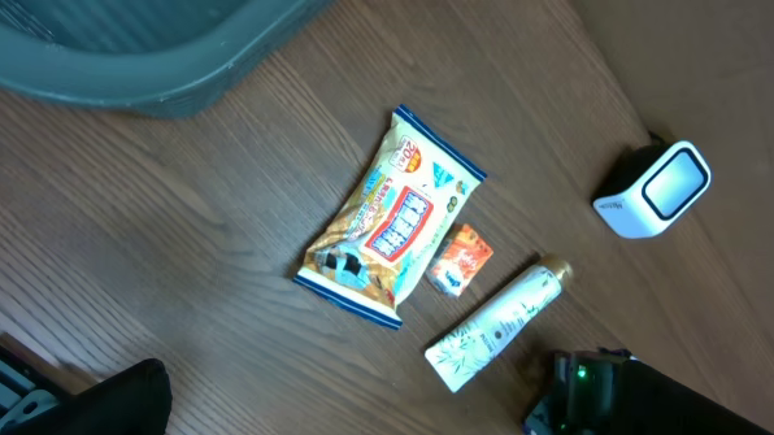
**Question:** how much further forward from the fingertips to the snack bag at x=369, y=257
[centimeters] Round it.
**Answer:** About 33 cm

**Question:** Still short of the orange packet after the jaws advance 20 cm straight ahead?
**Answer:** Yes

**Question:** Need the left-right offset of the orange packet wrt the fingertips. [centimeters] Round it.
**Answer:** 9 cm to the right

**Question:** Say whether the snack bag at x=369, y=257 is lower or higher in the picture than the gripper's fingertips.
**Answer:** Higher

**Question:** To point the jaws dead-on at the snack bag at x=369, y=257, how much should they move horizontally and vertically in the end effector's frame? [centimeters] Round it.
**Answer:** 2 cm to the left, 15 cm down

